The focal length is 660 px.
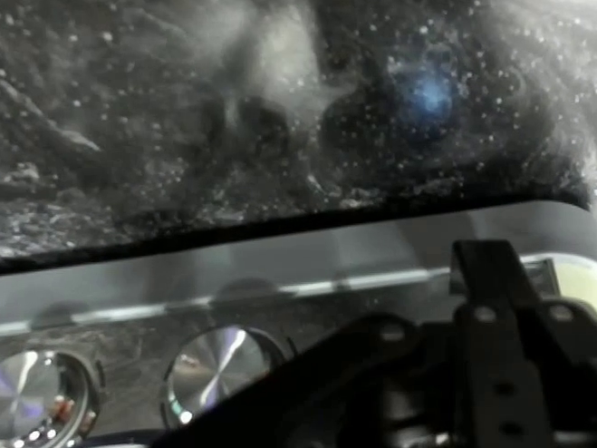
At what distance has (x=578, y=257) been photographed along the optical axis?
0.179 metres

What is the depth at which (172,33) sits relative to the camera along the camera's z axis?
15.3 cm

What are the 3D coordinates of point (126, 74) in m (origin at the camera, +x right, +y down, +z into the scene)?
(-0.041, -0.036, 0.163)

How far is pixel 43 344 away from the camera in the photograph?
0.674 ft

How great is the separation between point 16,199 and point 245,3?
0.328 ft

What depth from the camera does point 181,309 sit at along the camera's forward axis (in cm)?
20.1

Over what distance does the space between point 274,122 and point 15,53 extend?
0.062 meters

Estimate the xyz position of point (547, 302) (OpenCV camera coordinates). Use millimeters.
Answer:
(50, 16, 129)

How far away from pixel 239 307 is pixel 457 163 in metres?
0.076

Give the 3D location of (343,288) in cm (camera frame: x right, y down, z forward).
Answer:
(1.3, 1.9, 19.3)

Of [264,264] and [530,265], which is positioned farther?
[264,264]

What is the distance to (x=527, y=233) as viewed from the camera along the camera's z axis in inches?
7.25

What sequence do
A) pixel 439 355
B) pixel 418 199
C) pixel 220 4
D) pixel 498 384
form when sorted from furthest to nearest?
1. pixel 418 199
2. pixel 220 4
3. pixel 439 355
4. pixel 498 384

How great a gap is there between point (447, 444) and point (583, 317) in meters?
0.044

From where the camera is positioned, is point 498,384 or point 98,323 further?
point 98,323

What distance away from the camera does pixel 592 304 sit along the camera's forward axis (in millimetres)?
176

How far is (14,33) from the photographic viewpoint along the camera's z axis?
154 mm

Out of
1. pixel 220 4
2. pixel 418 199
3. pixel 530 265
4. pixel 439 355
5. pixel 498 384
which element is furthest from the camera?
pixel 418 199

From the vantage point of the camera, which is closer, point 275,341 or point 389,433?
point 389,433

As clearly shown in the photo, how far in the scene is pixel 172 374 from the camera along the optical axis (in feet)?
0.584

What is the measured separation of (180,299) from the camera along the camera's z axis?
203 millimetres

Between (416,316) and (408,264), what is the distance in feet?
0.054

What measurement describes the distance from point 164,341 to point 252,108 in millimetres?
73
